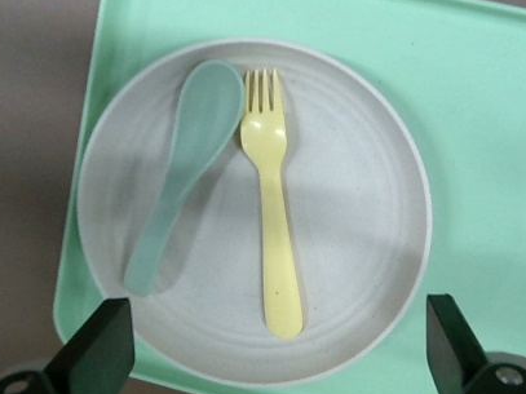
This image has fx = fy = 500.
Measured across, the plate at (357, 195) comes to 20.2 cm.
